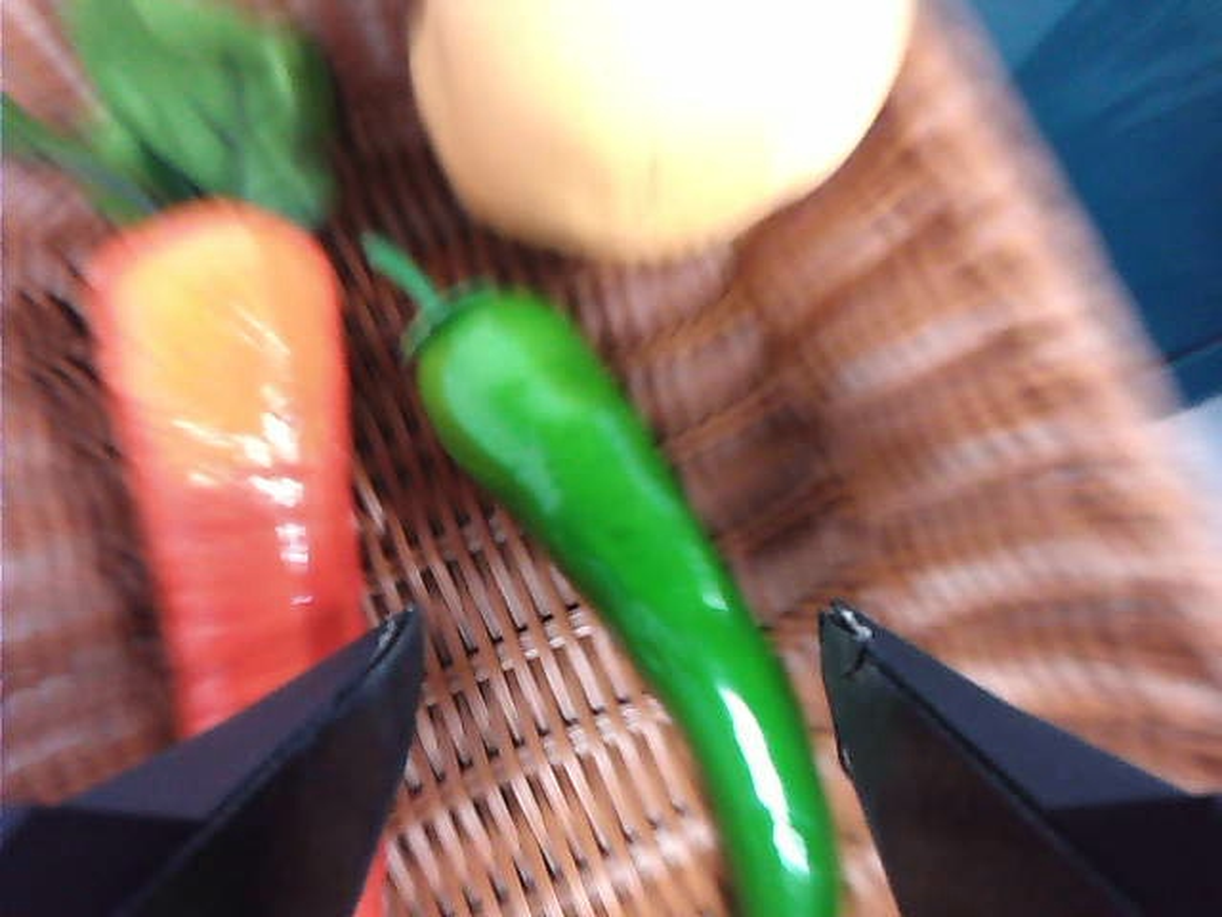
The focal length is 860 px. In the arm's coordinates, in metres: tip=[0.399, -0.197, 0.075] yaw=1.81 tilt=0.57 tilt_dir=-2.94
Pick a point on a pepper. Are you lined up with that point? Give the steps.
Pepper: at (606, 545)
Where the gripper would land: (622, 636)
Error right in the picture ≈ -0.003 m
Error up in the picture ≈ 0.016 m
Picture right, in the arm's axes = (cos(yaw), sin(yaw)) = (cos(1.81), sin(1.81)) = (-0.237, 0.972)
Picture up, in the arm's axes = (-sin(yaw), cos(yaw)) = (-0.972, -0.237)
Move = error right × picture right + error up × picture up = -0.003 × (-0.237, 0.972) + 0.016 × (-0.972, -0.237) = (-0.015, -0.007) m
Target = tip + move = (0.399, -0.197) + (-0.015, -0.007) = (0.384, -0.204) m
Distance to move = √((-0.015)² + (-0.007)²) = 0.017 m
Lined up (within 0.02 m)? 0.017 < 0.02, so yes
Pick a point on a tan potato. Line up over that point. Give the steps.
Tan potato: at (657, 104)
Where the gripper would land: (622, 636)
Error right in the picture ≈ 0.006 m
Error up in the picture ≈ 0.083 m
Picture right, in the arm's axes = (cos(yaw), sin(yaw)) = (cos(1.81), sin(1.81)) = (-0.237, 0.972)
Picture up, in the arm's axes = (-sin(yaw), cos(yaw)) = (-0.972, -0.237)
Move = error right × picture right + error up × picture up = 0.006 × (-0.237, 0.972) + 0.083 × (-0.972, -0.237) = (-0.082, -0.014) m
Target = tip + move = (0.399, -0.197) + (-0.082, -0.014) = (0.317, -0.211) m
Distance to move = √((-0.082)² + (-0.014)²) = 0.083 m
Lined up before moving (within 0.02 m)? 0.083 ≥ 0.02, so no
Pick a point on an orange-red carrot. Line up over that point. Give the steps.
Orange-red carrot: at (226, 449)
Where the gripper would land: (622, 636)
Error right in the picture ≈ -0.069 m
Error up in the picture ≈ 0.032 m
Picture right, in the arm's axes = (cos(yaw), sin(yaw)) = (cos(1.81), sin(1.81)) = (-0.237, 0.972)
Picture up, in the arm's axes = (-sin(yaw), cos(yaw)) = (-0.972, -0.237)
Move = error right × picture right + error up × picture up = -0.069 × (-0.237, 0.972) + 0.032 × (-0.972, -0.237) = (-0.015, -0.075) m
Target = tip + move = (0.399, -0.197) + (-0.015, -0.075) = (0.384, -0.272) m
Distance to move = √((-0.015)² + (-0.075)²) = 0.076 m
Lined up before moving (within 0.02 m)? 0.076 ≥ 0.02, so no
